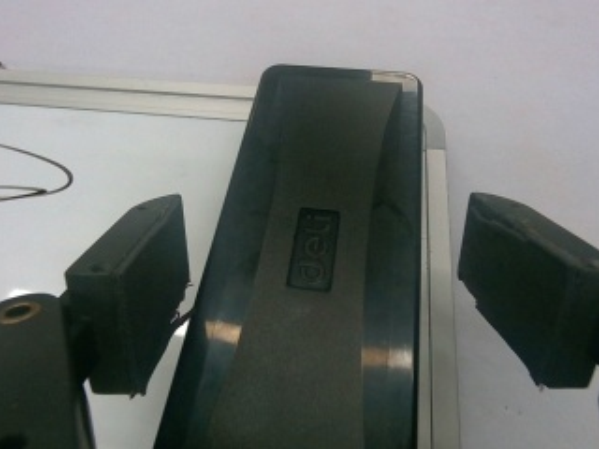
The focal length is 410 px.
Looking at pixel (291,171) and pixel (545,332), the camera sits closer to pixel (545,332).
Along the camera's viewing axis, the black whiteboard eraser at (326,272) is 9.4 cm out.
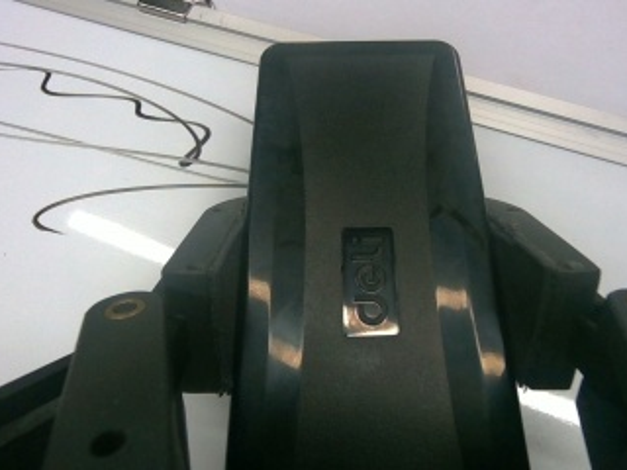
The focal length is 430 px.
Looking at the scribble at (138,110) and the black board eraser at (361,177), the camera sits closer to the black board eraser.
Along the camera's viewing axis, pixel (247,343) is 7.6 cm out.
